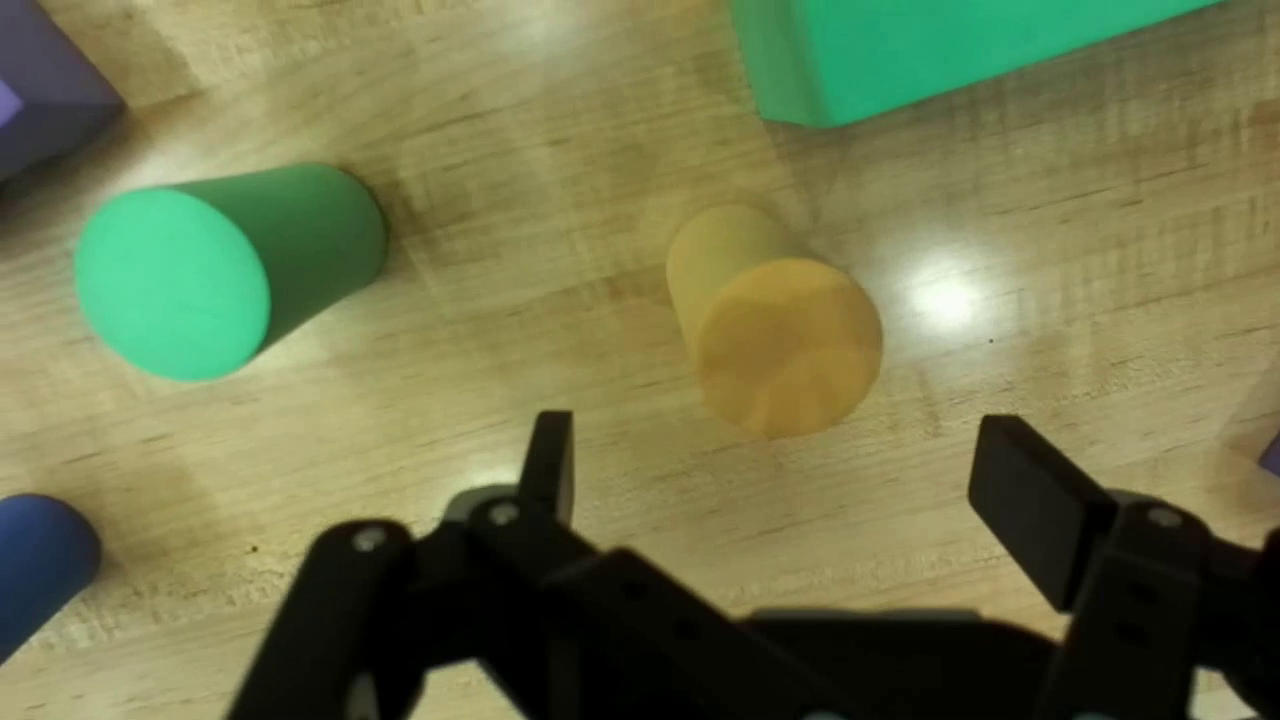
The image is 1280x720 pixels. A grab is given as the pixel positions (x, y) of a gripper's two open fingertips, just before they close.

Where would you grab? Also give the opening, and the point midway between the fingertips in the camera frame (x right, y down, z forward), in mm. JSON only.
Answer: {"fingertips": [[182, 134], [307, 378]], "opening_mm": 60, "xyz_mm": [-91, -23, 170]}

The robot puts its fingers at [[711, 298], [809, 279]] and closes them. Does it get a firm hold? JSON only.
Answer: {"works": false, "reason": "too_narrow"}

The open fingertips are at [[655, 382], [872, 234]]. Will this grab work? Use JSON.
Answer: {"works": true}

